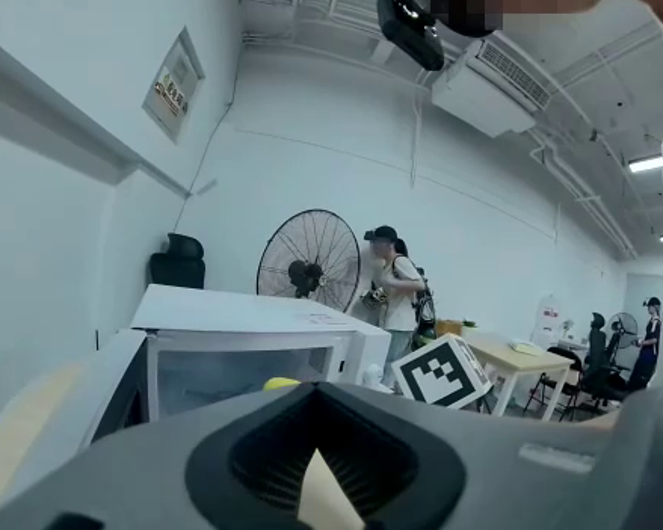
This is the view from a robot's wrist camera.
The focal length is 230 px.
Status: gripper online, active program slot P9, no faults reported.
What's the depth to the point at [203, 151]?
1.51 m
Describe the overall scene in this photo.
The photo shows an indoor room with white walls, exposed pipes and an air conditioning unit near the ceiling. A white appliance with a glass front sits in the foreground, with a large black fan and a person in a dark cap behind it. Further back on the right are a table, some chairs, another fan and another person.
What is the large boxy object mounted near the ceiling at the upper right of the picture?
It is a white air conditioning unit.
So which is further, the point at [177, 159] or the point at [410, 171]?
the point at [410, 171]
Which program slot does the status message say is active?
The active program slot is P9.
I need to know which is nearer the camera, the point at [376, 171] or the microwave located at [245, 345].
the microwave located at [245, 345]
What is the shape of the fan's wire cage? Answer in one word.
Round
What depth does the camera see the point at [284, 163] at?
1.77 m
